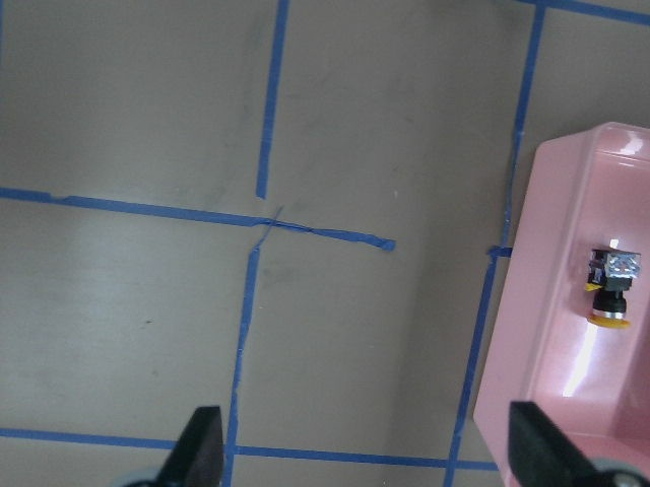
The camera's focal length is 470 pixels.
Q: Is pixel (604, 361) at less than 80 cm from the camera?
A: yes
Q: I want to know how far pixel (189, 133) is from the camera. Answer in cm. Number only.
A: 42.7
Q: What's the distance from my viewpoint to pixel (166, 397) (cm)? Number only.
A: 46.8
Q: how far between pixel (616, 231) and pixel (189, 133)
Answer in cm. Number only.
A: 42.9
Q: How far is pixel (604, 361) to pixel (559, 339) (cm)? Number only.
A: 5.9
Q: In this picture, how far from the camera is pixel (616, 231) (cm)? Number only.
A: 47.4
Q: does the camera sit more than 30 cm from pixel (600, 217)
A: yes
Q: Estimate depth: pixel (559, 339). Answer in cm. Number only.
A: 49.0
